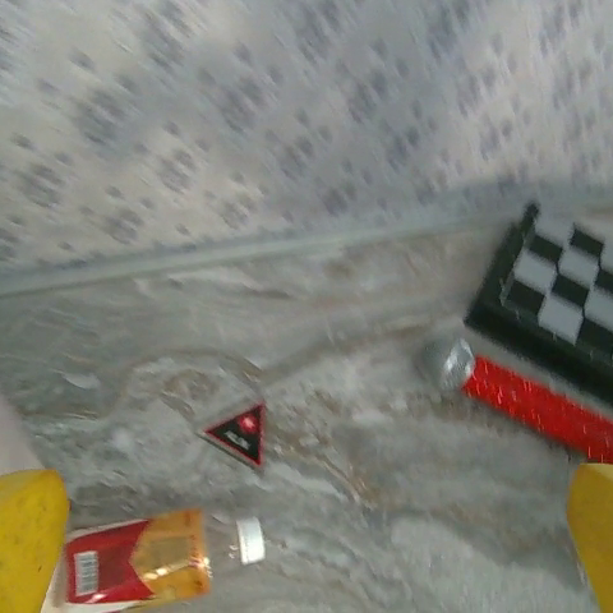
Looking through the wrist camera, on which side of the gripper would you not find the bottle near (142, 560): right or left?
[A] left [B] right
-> [B]
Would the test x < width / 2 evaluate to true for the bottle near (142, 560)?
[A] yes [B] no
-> [A]
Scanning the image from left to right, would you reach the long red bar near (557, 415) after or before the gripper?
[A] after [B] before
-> [A]
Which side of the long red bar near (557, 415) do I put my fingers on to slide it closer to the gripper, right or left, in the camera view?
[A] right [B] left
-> [A]
